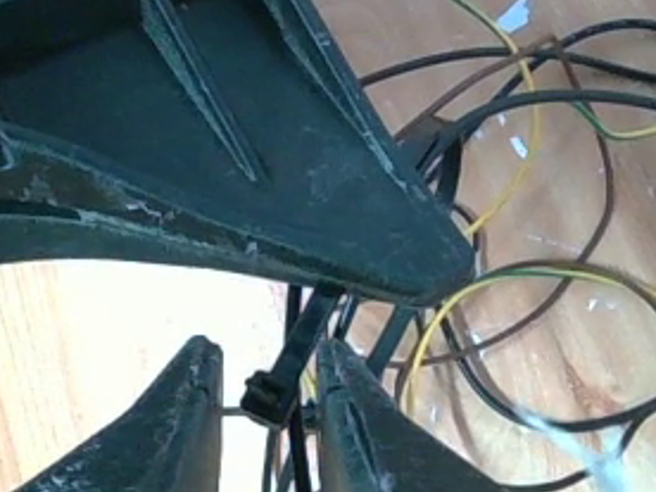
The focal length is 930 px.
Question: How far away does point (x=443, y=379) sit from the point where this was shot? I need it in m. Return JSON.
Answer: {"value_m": 0.263}

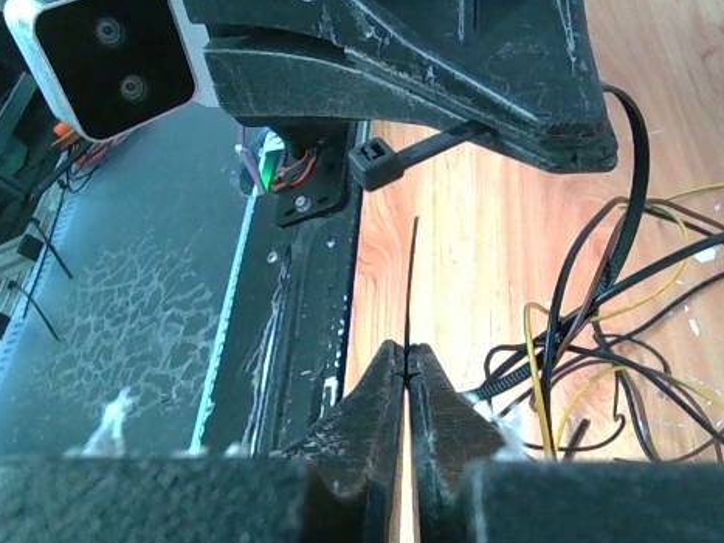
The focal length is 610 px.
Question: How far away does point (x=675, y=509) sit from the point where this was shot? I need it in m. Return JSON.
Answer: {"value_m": 0.032}

